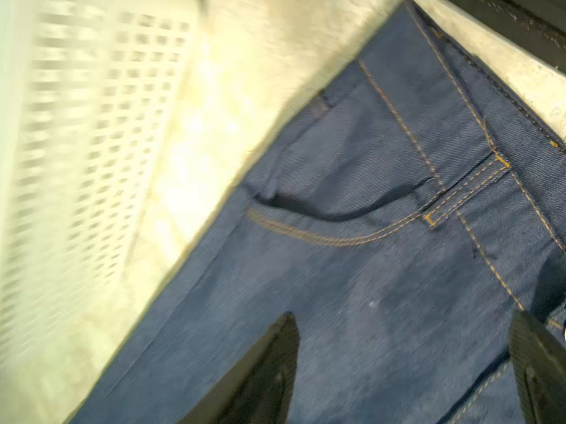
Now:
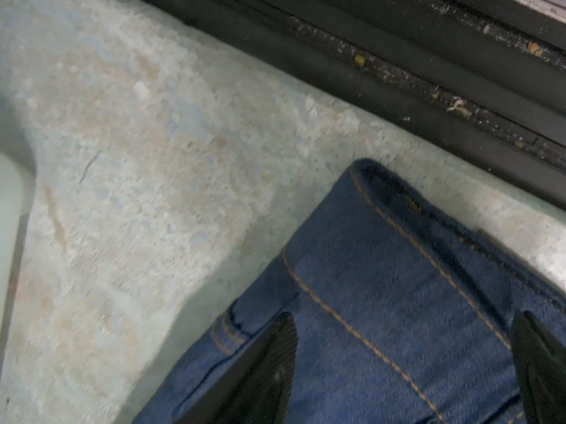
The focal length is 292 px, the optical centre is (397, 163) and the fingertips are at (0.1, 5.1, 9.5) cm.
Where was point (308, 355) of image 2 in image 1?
[362, 124]
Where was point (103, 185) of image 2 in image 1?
[246, 23]
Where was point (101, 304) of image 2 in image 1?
[233, 104]
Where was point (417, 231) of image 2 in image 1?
[437, 45]
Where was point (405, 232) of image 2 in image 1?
[430, 42]
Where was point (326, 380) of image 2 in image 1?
[371, 141]
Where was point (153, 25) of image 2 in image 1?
out of view
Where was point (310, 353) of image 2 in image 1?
[363, 123]
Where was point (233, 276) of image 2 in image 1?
[318, 86]
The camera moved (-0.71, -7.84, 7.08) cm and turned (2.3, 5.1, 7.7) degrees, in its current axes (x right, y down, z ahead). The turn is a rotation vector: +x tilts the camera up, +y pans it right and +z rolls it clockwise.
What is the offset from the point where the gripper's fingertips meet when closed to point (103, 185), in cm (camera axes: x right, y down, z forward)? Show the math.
In image 1: (246, 23)
Lens distortion: small, but non-square pixels can throw off triangulation
Depth ≈ 12.8 cm
Right of the camera = (x − centre x) × depth ÷ focal length = (103 − 397) × 12.8 ÷ 292 = -12.9 cm
Down from the camera = (y − centre y) × depth ÷ focal length = (185 − 163) × 12.8 ÷ 292 = 1.0 cm
Offset = (right, down, depth) − fingertips = (-12.9, 1.0, 12.8) − (0.1, 5.1, 9.5) = (-13.0, -4.1, 3.3) cm
Would closing now pinch that exact spot? no
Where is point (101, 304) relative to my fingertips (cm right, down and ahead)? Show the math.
In image 1: (233, 104)
Lens distortion: small, but non-square pixels can throw off triangulation
Depth ≈ 13.6 cm
Right of the camera ≈ -13.9 cm
Down from the camera ≈ 6.1 cm
Offset = (right, down, depth) − fingertips = (-13.9, 6.1, 13.6) − (0.1, 5.1, 9.5) = (-14.0, 1.0, 4.1) cm
Would closing now pinch that exact spot? no
